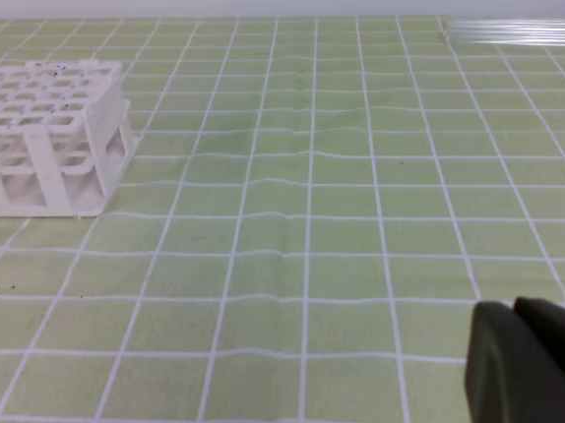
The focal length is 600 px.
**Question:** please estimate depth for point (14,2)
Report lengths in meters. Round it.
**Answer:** 0.75

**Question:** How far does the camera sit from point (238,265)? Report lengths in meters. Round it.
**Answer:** 0.36

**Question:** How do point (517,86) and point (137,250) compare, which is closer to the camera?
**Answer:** point (137,250)

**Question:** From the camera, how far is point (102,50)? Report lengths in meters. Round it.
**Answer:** 0.66

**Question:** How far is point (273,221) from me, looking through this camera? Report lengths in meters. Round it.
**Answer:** 0.39

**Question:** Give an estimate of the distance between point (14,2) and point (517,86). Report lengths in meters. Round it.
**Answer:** 0.60

